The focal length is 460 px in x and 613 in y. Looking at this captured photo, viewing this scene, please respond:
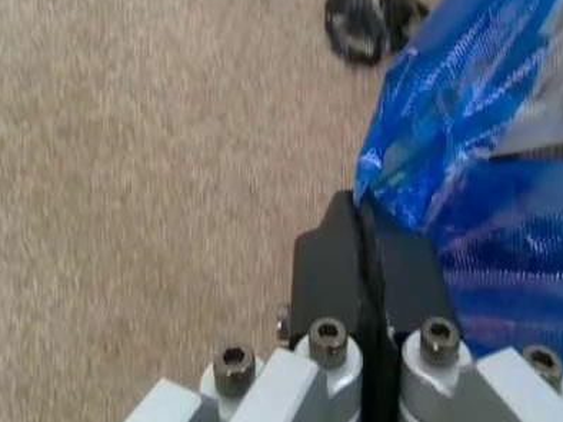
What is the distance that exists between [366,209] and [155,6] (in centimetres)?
34.3

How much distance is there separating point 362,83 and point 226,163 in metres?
0.13

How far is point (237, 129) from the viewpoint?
1.272 ft

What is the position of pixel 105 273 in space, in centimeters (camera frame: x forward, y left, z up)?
(34.4, 12.5, -3.4)

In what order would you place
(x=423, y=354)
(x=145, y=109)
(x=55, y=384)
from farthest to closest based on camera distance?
(x=145, y=109) → (x=55, y=384) → (x=423, y=354)

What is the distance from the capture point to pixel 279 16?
0.42 m

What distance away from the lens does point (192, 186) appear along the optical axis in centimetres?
37.0

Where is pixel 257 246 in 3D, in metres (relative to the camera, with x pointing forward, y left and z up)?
(0.361, 0.016, -0.020)

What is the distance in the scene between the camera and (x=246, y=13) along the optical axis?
16.56 inches

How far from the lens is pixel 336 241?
0.379ft

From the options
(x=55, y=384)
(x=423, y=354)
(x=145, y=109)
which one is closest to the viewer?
(x=423, y=354)

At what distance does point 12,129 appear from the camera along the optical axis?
0.37 m

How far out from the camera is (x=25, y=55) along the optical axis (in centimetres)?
38.8

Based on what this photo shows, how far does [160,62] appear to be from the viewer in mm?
398

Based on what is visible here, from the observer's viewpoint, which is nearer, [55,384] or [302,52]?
[55,384]

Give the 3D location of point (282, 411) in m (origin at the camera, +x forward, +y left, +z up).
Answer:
(0.071, 0.000, -0.023)

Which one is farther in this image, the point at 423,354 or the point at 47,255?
the point at 47,255

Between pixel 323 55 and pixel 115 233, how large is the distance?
209mm

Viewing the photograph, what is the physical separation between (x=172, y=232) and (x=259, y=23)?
0.16m

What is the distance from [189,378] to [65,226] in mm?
125

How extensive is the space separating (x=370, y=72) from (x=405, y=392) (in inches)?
14.00

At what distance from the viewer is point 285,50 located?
0.41 meters
